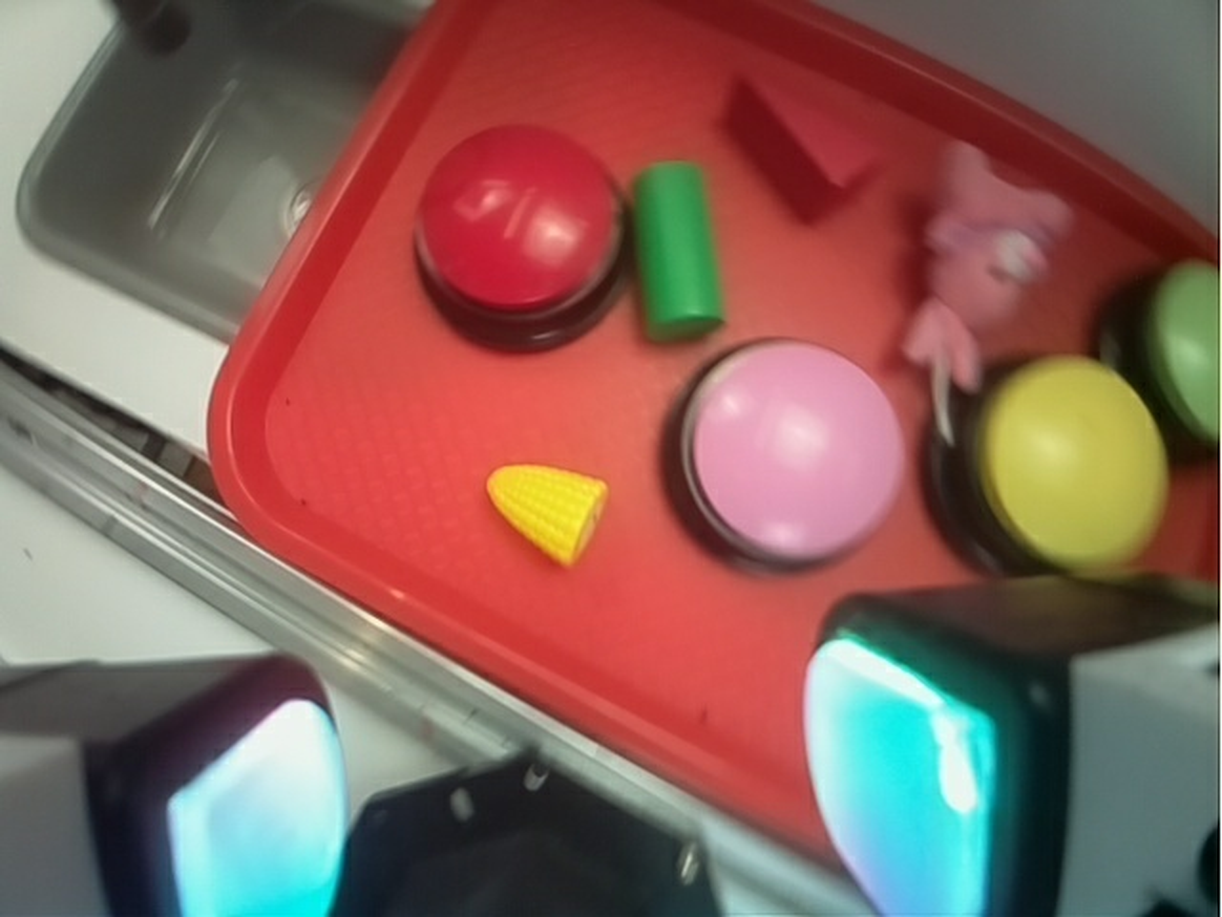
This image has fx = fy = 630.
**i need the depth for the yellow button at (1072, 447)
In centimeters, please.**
20.9 cm

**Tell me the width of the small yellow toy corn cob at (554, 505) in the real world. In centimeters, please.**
2.7 cm

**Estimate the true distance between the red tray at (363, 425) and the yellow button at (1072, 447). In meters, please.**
0.263 m

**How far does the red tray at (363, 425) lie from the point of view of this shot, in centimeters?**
25.2 cm

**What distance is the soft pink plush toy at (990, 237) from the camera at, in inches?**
8.8 in

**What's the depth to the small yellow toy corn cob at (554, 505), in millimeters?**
221 mm

